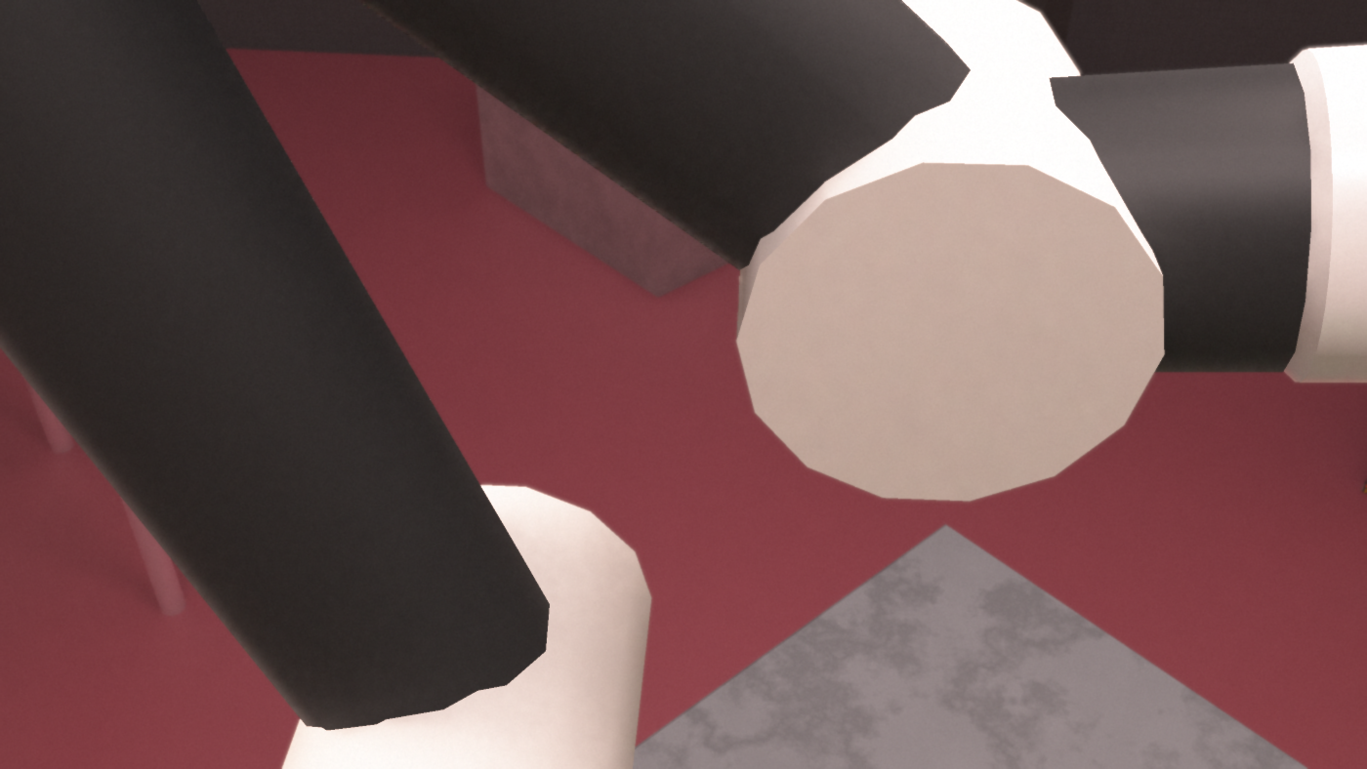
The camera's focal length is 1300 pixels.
Q1. Does the surface at column 1057, row 445 appear closer to the camera than the surface at column 735, row 107 in this picture? True or false?
A1. False

Q2. Which sits further from the lens, the surface at column 1321, row 389 or the surface at column 472, row 163?
A2. surface at column 472, row 163

Q3. What's nearer the camera in this picture, the surface at column 568, row 139 or the surface at column 124, row 102?
A3. surface at column 124, row 102

Q4. Depth estimate for the surface at column 62, row 592, please. In cm, please. Leave out the unit.
A4. 157.5

Q5. How distant is the surface at column 124, row 102 from the surface at column 568, row 139? In cm, please. Leave out the unit.
A5. 7.4

Q6. How far is it from the surface at column 1321, row 389 over to the surface at column 1057, row 445? In cm, please. Leave out the unit.
A6. 184.5

